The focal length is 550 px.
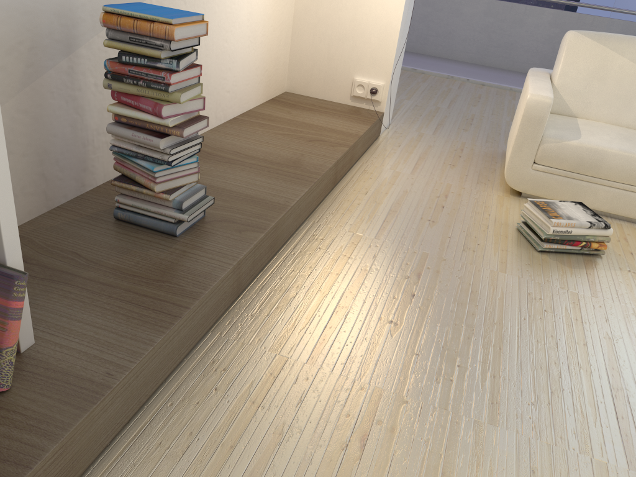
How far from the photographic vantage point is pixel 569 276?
2323 millimetres

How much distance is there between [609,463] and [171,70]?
5.39 ft

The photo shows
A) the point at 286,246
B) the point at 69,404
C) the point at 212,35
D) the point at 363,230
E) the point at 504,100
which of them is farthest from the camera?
the point at 504,100

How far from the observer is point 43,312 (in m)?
1.44

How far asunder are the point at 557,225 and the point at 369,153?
132cm

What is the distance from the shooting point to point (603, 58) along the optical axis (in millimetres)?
3194

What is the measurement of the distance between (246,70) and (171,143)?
1525mm

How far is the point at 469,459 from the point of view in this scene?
4.58 ft

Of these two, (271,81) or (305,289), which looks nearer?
(305,289)

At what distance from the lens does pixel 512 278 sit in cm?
225

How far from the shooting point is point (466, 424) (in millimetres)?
1500

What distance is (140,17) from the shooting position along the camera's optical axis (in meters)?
1.58

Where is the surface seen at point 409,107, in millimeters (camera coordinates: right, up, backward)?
(758, 1081, -4555)

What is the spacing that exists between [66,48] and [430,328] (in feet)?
4.98

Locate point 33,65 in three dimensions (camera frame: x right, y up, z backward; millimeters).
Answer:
(-870, 530, -1687)

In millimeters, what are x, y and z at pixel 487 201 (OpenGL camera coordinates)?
(910, 198, -2951)

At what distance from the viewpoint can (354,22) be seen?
11.5 ft

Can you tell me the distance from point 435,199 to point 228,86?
126 centimetres

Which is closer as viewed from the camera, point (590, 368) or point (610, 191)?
point (590, 368)

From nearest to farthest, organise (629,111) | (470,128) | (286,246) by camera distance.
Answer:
(286,246), (629,111), (470,128)

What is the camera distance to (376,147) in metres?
3.52

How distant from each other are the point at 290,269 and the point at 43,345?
3.14ft

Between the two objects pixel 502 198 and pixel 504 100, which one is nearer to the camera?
pixel 502 198
